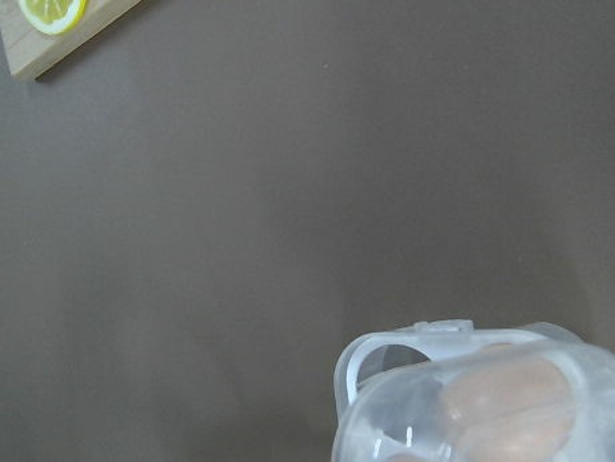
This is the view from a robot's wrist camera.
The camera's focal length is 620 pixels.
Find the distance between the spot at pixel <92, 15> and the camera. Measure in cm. About 37.9 cm.
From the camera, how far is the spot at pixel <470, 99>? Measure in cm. Estimated at 27.5 cm.
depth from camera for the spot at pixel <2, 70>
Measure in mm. It's 455 mm away.
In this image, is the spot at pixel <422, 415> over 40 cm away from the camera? nope
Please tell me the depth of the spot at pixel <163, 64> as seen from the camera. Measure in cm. 37.0 cm or so.
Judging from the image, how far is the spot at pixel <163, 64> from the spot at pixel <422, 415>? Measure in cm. About 25.8 cm apart.
